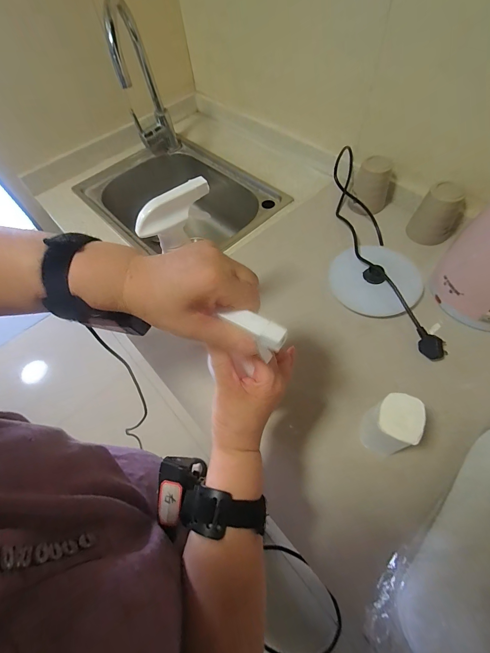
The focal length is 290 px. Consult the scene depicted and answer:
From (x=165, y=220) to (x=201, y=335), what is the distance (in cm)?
15.4

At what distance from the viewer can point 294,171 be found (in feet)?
2.476

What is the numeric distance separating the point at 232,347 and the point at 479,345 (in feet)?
1.421

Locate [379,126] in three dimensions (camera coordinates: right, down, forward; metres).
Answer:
(0.276, -0.412, 0.605)

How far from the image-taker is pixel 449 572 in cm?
29.8

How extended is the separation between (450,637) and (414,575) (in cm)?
4.7

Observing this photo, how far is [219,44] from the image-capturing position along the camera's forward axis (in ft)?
2.696

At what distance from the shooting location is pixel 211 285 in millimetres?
211

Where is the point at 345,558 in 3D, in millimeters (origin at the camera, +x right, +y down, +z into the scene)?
(115, 264, 334)

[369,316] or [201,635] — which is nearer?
[201,635]

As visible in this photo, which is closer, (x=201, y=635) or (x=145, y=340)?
(x=201, y=635)

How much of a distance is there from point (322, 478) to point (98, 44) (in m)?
0.987

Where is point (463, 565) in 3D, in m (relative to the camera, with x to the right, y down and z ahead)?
(0.223, 0.244, 0.299)

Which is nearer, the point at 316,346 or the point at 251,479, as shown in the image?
the point at 251,479

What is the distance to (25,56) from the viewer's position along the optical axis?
635 mm

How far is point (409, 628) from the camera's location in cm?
28.6

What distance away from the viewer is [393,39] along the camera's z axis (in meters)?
0.520

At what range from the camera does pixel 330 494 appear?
370 millimetres

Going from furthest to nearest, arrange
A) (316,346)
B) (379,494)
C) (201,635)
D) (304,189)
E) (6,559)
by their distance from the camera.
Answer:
1. (304,189)
2. (316,346)
3. (379,494)
4. (201,635)
5. (6,559)

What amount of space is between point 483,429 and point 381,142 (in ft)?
1.871

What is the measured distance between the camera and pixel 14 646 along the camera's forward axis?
0.145 metres

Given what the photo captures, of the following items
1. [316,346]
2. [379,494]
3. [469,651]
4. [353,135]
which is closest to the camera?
[469,651]

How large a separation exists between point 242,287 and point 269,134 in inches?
29.64
